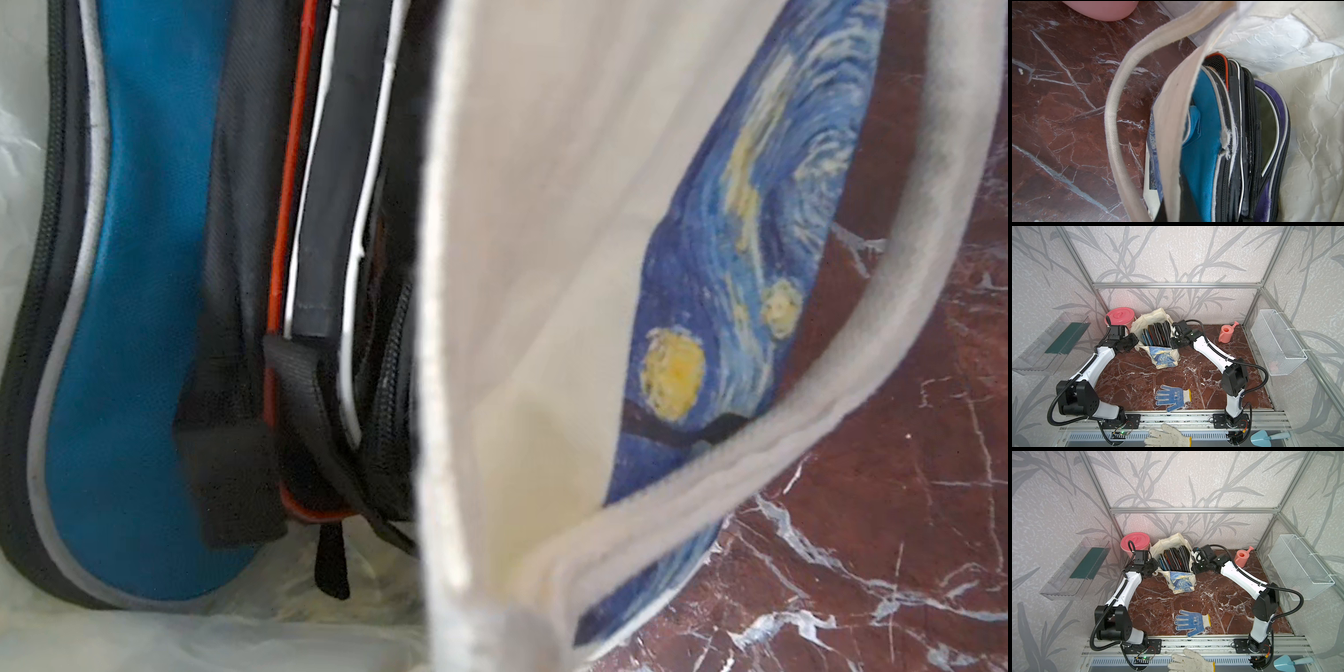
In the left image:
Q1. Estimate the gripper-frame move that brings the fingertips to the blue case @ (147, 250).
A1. left by 0.095 metres, up by 0.032 metres, forward by 0.091 metres

